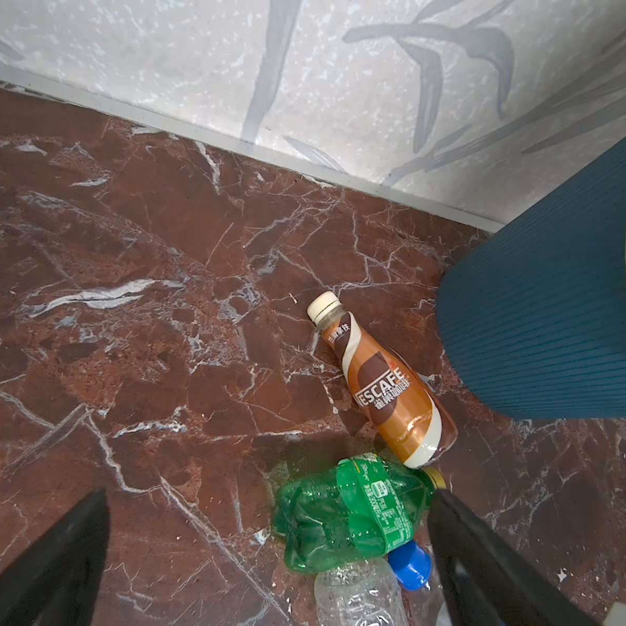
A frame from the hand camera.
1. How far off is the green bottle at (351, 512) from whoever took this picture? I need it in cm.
Approx. 27.7 centimetres
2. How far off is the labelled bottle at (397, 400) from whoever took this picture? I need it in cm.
Approx. 30.3 centimetres
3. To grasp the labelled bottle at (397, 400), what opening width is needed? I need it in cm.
Approx. 5.2 centimetres
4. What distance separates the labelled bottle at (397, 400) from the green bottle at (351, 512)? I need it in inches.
Approx. 3.6 inches
